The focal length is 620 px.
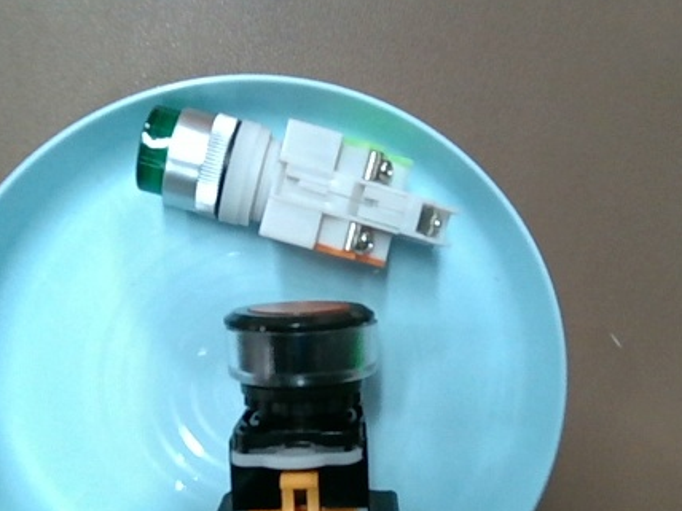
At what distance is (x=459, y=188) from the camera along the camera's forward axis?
18.2 cm

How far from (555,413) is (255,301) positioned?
0.331 ft

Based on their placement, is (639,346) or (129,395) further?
(639,346)

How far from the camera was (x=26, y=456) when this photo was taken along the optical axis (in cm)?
18.6

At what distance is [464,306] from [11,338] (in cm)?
13.8

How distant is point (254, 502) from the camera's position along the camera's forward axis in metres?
0.132

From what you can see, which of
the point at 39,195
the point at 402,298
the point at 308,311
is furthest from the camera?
the point at 402,298

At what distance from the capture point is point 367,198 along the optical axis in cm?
15.9

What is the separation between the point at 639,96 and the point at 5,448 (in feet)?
0.747

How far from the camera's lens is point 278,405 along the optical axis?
0.458ft

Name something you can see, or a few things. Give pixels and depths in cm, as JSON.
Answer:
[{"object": "orange switch", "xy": [300, 446], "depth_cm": 13.3}]

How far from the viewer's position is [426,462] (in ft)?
0.657

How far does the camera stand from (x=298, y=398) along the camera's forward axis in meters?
0.139

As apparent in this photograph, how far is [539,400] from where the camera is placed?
0.639 feet

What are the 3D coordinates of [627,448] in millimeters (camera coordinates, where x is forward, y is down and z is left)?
(212, 68, -101)

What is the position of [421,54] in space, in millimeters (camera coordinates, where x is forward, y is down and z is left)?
(192, -61, -25)

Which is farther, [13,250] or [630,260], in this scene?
[630,260]

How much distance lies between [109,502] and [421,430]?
0.102 m
